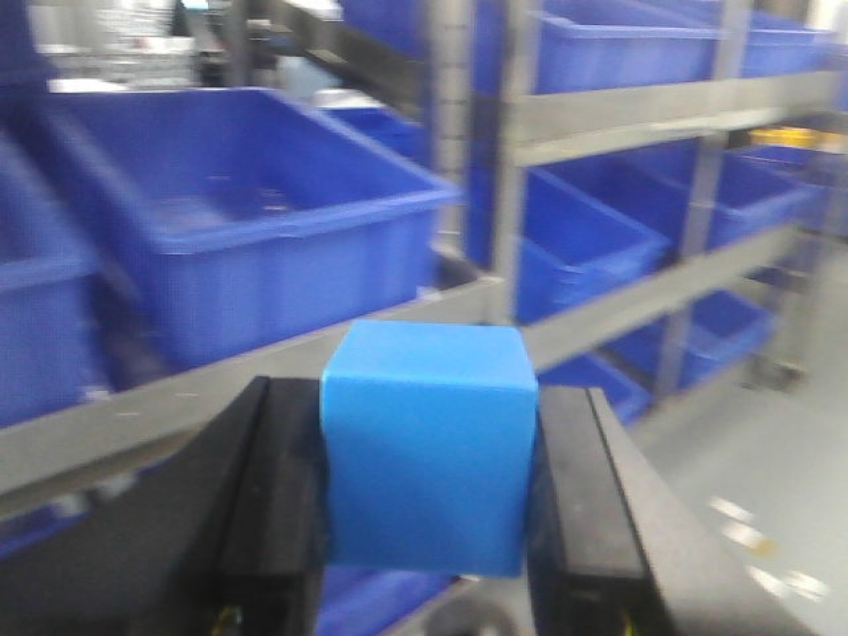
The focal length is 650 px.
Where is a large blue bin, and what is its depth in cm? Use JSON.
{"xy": [257, 225], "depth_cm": 63.1}
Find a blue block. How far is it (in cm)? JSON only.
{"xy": [428, 404], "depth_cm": 9.8}
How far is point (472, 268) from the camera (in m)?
0.891
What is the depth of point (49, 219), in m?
0.555
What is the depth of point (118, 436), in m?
0.598
